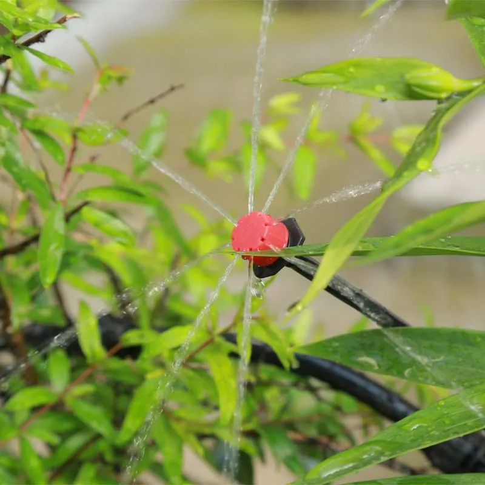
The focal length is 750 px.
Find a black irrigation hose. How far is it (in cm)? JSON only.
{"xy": [351, 296], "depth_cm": 21.5}
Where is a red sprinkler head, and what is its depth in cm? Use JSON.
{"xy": [259, 236], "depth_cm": 19.9}
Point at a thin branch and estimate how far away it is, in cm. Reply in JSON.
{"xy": [147, 104], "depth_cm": 28.6}
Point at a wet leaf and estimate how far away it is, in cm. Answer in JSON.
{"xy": [51, 246], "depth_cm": 25.8}
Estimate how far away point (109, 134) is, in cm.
27.5
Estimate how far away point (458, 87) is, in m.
0.166
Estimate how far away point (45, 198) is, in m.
0.274
